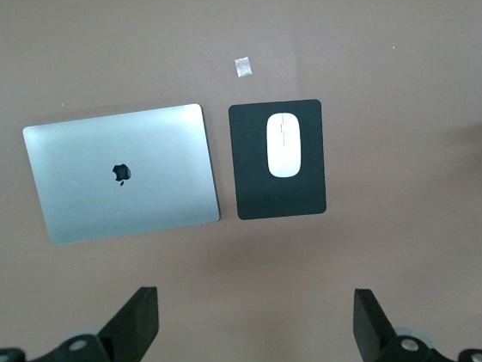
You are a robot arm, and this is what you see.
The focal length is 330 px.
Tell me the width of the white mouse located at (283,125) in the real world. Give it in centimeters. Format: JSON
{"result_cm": 6}
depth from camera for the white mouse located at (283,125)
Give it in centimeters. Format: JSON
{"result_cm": 59}
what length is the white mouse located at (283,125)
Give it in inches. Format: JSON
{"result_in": 5}
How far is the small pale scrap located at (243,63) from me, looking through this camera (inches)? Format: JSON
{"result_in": 22}
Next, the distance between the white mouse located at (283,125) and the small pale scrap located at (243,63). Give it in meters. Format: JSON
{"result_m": 0.13}
